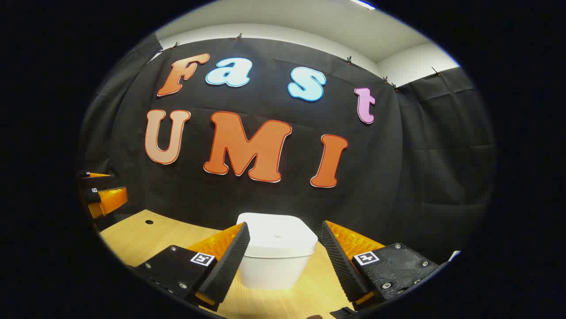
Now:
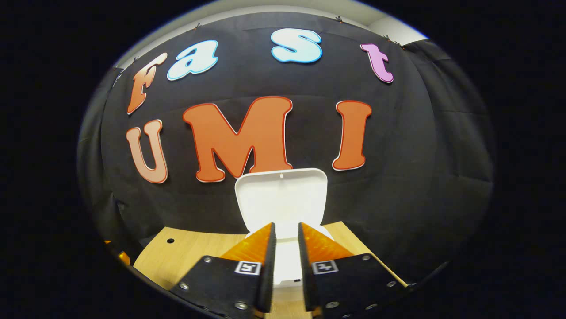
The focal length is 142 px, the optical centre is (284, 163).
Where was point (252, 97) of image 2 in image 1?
[265, 118]
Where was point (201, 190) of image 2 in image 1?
[203, 179]
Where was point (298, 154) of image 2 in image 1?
[287, 167]
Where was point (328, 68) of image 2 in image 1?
[324, 107]
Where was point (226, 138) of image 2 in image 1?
[239, 143]
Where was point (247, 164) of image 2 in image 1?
[248, 166]
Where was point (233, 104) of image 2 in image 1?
[251, 119]
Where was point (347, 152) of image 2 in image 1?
[323, 173]
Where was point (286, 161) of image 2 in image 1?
[277, 170]
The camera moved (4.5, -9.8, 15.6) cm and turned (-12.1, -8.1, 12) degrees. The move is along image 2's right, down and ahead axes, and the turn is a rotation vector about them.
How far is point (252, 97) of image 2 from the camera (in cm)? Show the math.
Match in image 1: (265, 118)
Lens distortion: too large to triangulate
Depth ≈ 40.8 cm
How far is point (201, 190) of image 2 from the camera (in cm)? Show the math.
Match in image 1: (203, 179)
Lens distortion: too large to triangulate
Depth ≈ 51.4 cm
